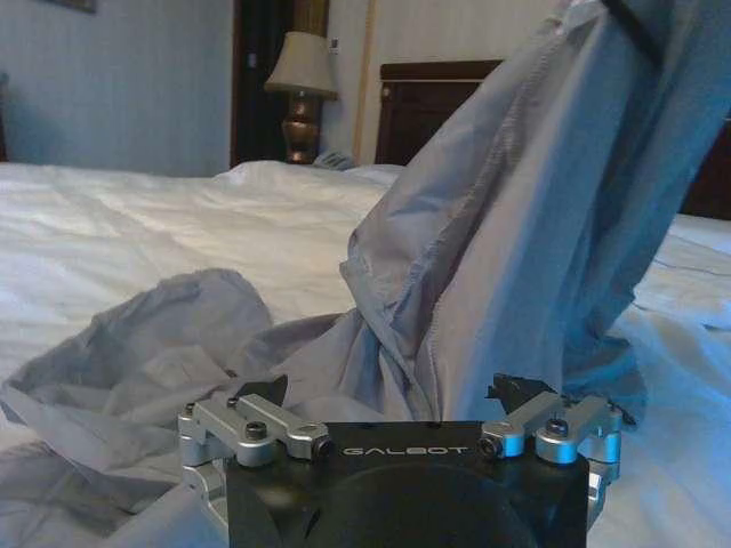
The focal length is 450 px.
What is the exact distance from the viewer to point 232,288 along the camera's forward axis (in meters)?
0.498

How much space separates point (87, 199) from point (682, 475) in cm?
115.1

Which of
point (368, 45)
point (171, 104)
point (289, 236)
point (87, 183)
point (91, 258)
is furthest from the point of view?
point (171, 104)

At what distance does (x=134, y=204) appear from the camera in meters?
1.004

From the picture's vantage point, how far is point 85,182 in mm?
1221

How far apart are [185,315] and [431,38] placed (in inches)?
87.91

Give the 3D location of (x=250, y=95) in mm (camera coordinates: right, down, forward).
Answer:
(-953, -1495, 3628)

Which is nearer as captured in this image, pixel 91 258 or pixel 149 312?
pixel 149 312

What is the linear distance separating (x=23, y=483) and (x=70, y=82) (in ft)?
11.441

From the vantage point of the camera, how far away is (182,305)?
18.64 inches

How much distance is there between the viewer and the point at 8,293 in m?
0.476

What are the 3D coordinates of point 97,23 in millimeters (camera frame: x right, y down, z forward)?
(-1776, -1683, 2921)

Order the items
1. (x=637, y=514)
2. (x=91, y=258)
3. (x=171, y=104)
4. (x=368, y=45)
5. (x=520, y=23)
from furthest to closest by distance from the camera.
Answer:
(x=171, y=104) > (x=368, y=45) > (x=520, y=23) > (x=91, y=258) > (x=637, y=514)

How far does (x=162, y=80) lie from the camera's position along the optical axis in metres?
3.298

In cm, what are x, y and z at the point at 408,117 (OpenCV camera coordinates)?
(20.9, -85.1, 234.6)

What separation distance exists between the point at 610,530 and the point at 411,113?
89.71 inches

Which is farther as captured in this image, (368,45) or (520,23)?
(368,45)

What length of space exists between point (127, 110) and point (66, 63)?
0.427 meters

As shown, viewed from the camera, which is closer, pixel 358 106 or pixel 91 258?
pixel 91 258

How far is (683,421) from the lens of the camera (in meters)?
0.410

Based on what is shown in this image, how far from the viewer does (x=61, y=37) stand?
2.817 meters

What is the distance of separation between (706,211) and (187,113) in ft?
11.168

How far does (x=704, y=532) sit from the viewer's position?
32.2 centimetres
